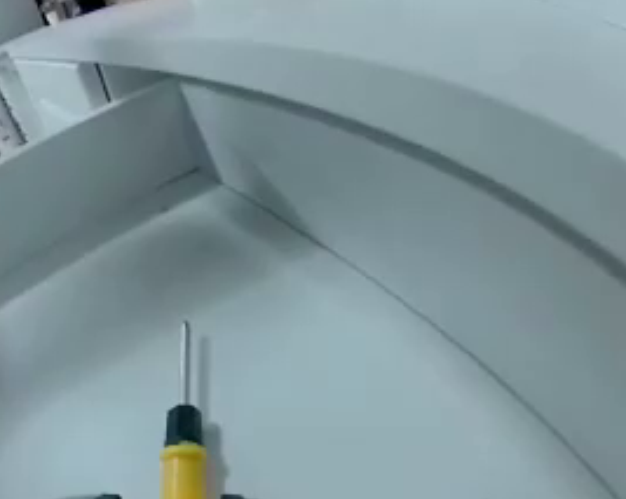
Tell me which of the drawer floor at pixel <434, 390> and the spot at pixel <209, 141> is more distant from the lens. The spot at pixel <209, 141>
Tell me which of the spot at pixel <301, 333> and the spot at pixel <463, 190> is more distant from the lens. The spot at pixel <301, 333>
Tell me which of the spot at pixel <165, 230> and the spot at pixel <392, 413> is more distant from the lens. The spot at pixel <165, 230>
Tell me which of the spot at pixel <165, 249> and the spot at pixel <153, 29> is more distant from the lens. The spot at pixel <165, 249>
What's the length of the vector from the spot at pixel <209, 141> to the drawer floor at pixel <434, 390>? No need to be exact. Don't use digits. Nine inches
